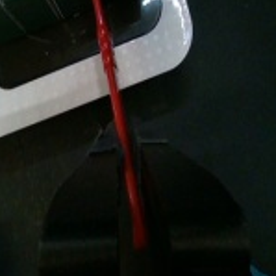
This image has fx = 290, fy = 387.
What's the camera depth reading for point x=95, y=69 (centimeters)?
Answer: 17.7 cm, roughly.
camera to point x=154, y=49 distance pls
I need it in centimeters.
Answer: Point x=154, y=49 sits about 17.3 cm away.
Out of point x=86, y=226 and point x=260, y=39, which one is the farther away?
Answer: Point x=260, y=39 is deeper.
